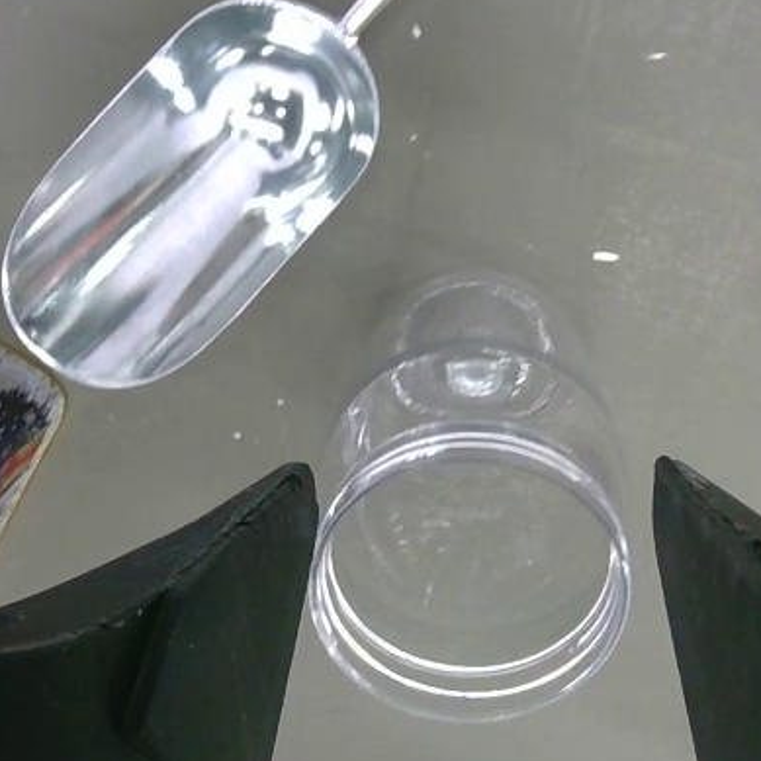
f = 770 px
Query: How far should the hand move laterally to line up with the shiny metal scoop?
Result: Maybe 2.5 inches left.
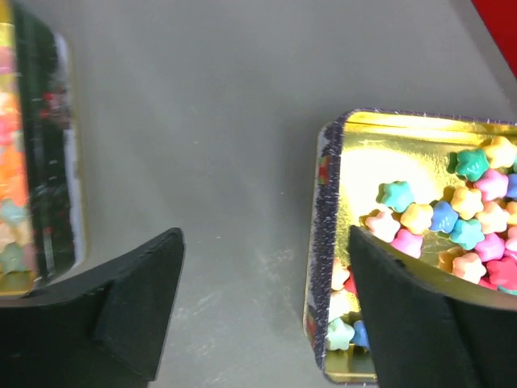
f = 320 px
Query: How far should the hand move laterally to line up with the gold tin seen at (370,149)?
Result: Maybe 3.1 inches right.
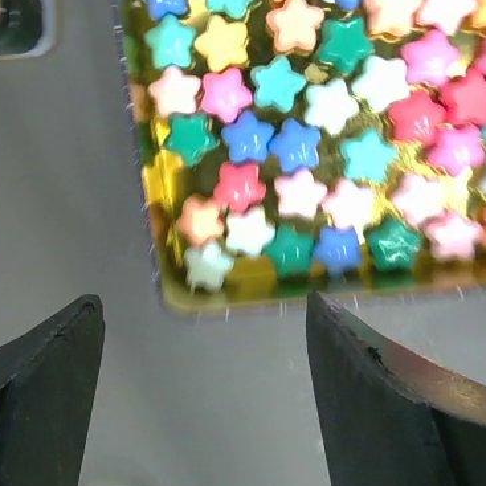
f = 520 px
Query: How far should the hand move laterally to line up with the candy tin seen at (360,94)?
Result: Maybe 2.7 inches right.
